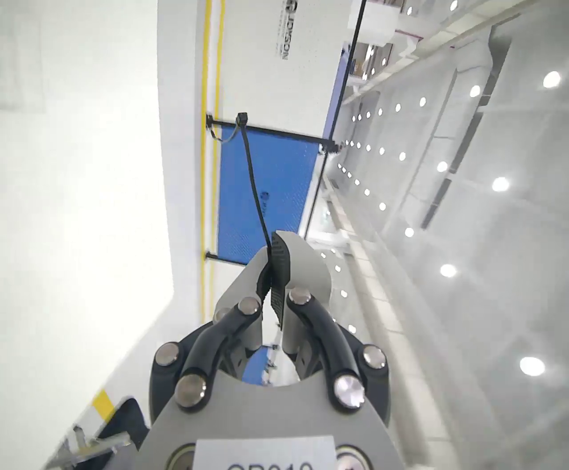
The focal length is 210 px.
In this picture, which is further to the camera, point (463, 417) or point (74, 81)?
point (463, 417)

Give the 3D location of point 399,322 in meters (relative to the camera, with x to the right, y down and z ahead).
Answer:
(2.991, 1.997, 5.050)

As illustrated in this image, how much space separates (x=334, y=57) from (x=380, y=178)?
5801mm

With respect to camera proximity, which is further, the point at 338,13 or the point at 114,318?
the point at 338,13

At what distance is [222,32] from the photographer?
1.51m

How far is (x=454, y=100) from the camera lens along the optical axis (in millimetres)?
4580

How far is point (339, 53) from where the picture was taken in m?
1.44

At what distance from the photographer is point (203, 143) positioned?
2.01m

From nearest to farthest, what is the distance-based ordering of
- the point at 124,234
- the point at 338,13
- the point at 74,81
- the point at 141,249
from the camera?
the point at 74,81 < the point at 124,234 < the point at 141,249 < the point at 338,13

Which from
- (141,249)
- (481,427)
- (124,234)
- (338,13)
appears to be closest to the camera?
(124,234)

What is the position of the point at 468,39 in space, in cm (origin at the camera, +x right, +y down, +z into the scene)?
(443.5, -453.2, 417.1)

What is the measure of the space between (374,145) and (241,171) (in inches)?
259.57

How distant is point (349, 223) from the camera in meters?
6.94

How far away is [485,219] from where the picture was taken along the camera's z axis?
373.6 cm

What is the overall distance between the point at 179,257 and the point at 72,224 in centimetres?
189.5

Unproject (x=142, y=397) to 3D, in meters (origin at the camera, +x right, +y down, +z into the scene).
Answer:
(-1.140, 1.368, 1.866)

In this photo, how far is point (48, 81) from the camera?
0.23 metres

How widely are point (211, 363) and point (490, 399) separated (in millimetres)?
5487

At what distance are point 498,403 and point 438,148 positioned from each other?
507.4 centimetres

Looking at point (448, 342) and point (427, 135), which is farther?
point (427, 135)

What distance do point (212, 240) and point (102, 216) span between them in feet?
7.41

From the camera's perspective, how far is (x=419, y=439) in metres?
3.60

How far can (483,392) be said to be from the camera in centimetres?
336.5
